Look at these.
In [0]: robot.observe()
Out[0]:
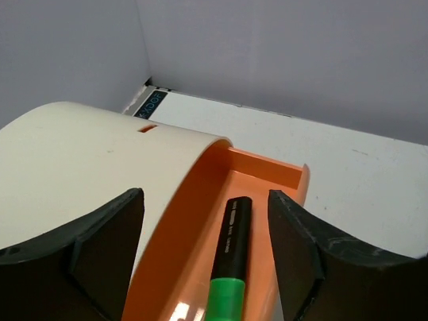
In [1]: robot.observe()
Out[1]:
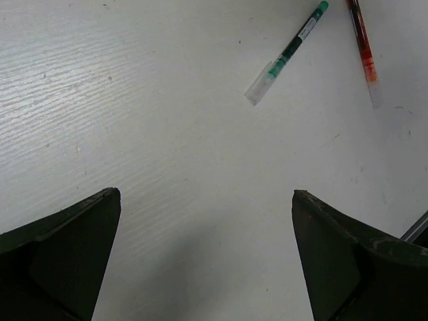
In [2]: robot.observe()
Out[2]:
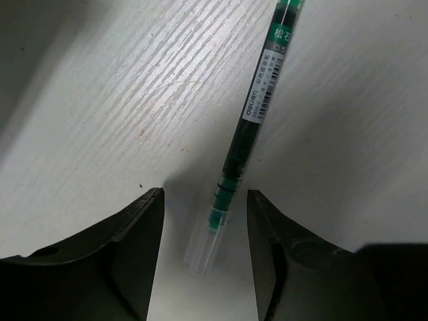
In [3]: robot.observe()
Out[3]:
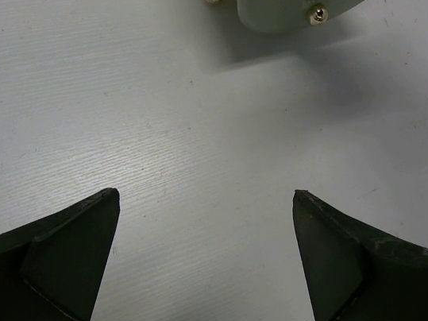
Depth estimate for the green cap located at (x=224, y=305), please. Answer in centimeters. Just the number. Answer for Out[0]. 21.2
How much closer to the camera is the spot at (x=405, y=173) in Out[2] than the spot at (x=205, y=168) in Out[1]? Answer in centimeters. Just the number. 12.3
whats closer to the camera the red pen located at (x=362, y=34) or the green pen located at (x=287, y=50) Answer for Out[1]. green pen
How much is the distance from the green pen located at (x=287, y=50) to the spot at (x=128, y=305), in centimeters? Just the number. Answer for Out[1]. 25.8
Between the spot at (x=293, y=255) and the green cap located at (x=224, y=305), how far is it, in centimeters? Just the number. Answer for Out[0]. 13.3
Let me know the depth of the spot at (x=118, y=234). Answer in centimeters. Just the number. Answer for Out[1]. 22.9
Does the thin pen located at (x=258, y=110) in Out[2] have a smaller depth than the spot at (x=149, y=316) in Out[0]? Yes.
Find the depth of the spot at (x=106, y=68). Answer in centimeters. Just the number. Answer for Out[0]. 58.1
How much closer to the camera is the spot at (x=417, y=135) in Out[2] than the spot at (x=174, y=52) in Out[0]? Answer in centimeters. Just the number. 53.8
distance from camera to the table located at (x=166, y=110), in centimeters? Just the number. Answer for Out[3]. 32.3
